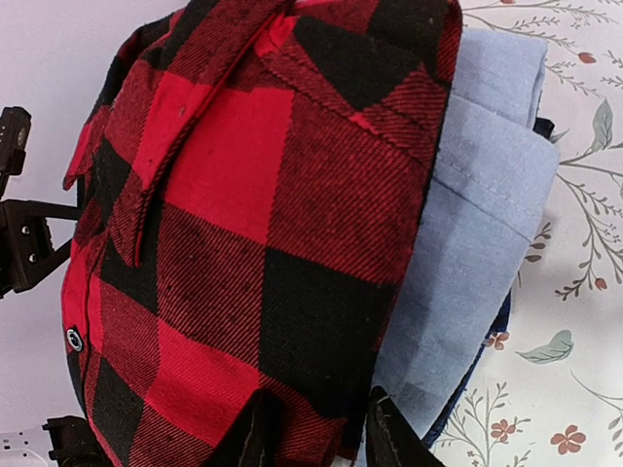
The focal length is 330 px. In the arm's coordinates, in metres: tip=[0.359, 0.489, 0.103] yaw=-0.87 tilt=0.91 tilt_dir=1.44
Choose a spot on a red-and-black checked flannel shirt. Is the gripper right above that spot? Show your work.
Red-and-black checked flannel shirt: pixel (254, 160)
Going straight down, the gripper lands at: (317, 401)
Error right in the image: about 0.006 m, ignoring height (the point only appears left of the landing spot because of the viewpoint)
Error up in the image: about 0.067 m
Image right, in the arm's axes = (cos(yaw), sin(yaw)) = (cos(-0.87), sin(-0.87)) = (0.645, -0.764)
Image up, in the arm's axes = (-sin(yaw), cos(yaw)) = (0.764, 0.645)
Move = error right * image right + error up * image up = 0.006 * (0.645, -0.764) + 0.067 * (0.764, 0.645) = (0.055, 0.039) m
New position = tip + move = (0.359, 0.489) + (0.055, 0.039) = (0.414, 0.528) m
Distance to move = sqrt(0.055^2 + 0.039^2) = 0.067 m
Lined up (within 0.02 m)? 0.067 >= 0.02, so no
